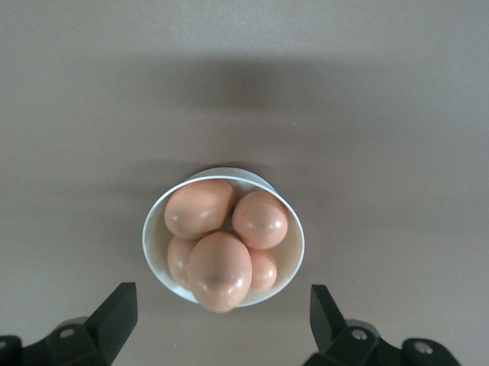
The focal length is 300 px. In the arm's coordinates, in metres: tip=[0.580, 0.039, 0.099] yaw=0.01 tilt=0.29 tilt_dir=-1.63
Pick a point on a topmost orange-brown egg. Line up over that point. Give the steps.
Topmost orange-brown egg: pixel (219, 271)
Going straight down, the gripper lands at: (230, 253)
Offset right in the picture ≈ -0.007 m
Offset up in the picture ≈ -0.007 m
Picture right, in the arm's axes = (cos(yaw), sin(yaw)) = (cos(0.01), sin(0.01)) = (1.000, 0.010)
Picture up, in the arm's axes = (-sin(yaw), cos(yaw)) = (-0.010, 1.000)
Move = offset right · picture right + offset up · picture up = -0.007 · (1.000, 0.010) + (-0.007) · (-0.010, 1.000) = (-0.007, -0.007) m
Goal = tip + move = (0.580, 0.039) + (-0.007, -0.007) = (0.573, 0.032) m
Distance to move = √((-0.007)² + (-0.007)²) = 0.010 m
Lined up already (within 0.02 m)? 0.010 < 0.02, so yes
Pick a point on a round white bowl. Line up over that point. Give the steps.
Round white bowl: pixel (295, 255)
Going straight down, the gripper lands at: (230, 253)
Offset right in the picture ≈ 0.048 m
Offset up in the picture ≈ -0.019 m
Picture right, in the arm's axes = (cos(yaw), sin(yaw)) = (cos(0.01), sin(0.01)) = (1.000, 0.010)
Picture up, in the arm's axes = (-sin(yaw), cos(yaw)) = (-0.010, 1.000)
Move = offset right · picture right + offset up · picture up = 0.048 · (1.000, 0.010) + (-0.019) · (-0.010, 1.000) = (0.048, -0.019) m
Goal = tip + move = (0.580, 0.039) + (0.048, -0.019) = (0.628, 0.020) m
Distance to move = √(0.048² + (-0.019)²) = 0.052 m
Lined up already (within 0.02 m)? 0.052 ≥ 0.02, so no
